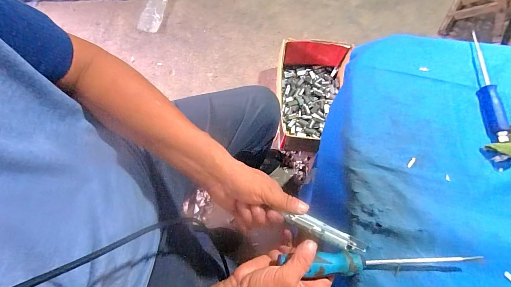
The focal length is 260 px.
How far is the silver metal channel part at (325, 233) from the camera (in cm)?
33.9
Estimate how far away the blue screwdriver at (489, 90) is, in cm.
41.2
